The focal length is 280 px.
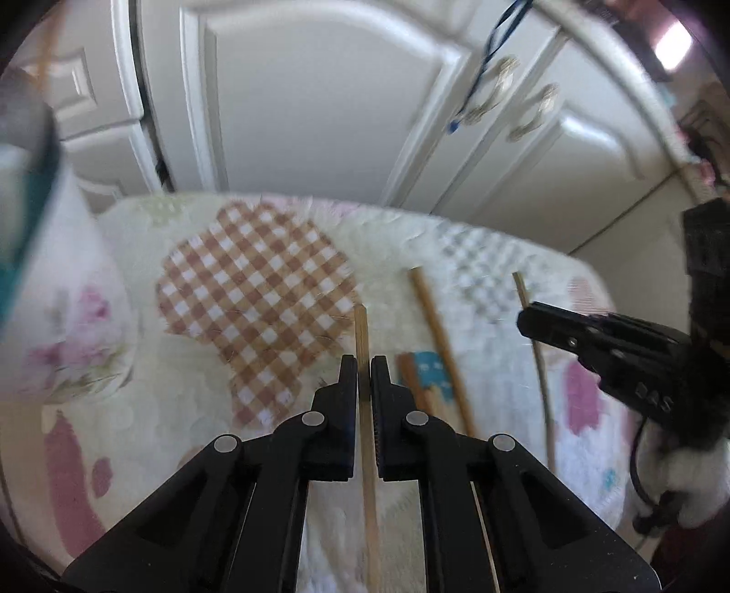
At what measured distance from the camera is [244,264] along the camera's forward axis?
0.550 ft

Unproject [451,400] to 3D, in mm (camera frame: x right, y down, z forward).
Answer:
(58, 66, 167)

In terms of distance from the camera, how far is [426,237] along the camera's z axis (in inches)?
8.37

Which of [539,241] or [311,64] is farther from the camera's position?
[539,241]

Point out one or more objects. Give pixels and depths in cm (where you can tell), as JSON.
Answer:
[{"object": "thin chopstick", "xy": [361, 329]}, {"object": "floral pot", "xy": [59, 310]}, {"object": "quilt", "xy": [174, 392], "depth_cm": 12.8}]

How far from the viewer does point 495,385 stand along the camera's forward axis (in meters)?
0.18

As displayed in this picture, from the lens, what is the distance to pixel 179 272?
154mm

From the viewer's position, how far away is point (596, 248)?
50.9 cm

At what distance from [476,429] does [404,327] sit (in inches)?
3.44

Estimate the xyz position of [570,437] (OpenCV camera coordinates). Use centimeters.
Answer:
(19.2, 12.8, 18.0)

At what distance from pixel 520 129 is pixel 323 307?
1.144 ft

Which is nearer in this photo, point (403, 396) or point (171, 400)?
point (403, 396)

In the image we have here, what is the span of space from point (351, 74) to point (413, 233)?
0.642ft

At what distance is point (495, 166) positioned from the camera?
0.35 metres

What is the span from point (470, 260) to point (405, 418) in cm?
16.9

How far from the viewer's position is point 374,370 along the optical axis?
0.364 ft

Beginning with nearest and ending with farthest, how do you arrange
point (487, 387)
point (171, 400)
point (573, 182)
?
point (171, 400)
point (487, 387)
point (573, 182)

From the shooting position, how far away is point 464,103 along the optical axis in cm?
25.6
